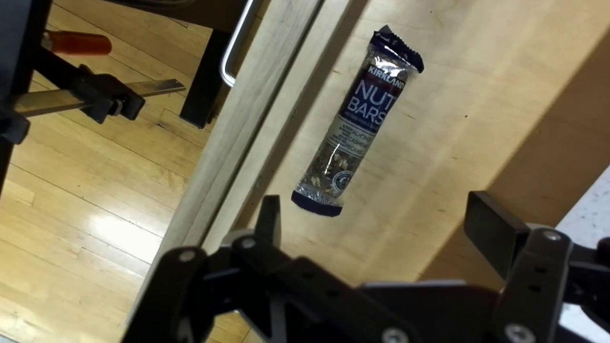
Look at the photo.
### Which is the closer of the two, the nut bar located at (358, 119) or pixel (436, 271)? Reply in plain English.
It's the nut bar located at (358, 119).

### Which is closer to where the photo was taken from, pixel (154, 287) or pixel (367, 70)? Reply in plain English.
Pixel (154, 287) is closest.

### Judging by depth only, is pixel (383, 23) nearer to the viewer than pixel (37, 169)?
Yes.

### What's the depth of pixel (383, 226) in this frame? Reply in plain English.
Pixel (383, 226) sits about 31.8 cm away.

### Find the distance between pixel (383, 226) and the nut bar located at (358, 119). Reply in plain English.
It comes to 10.7 cm.

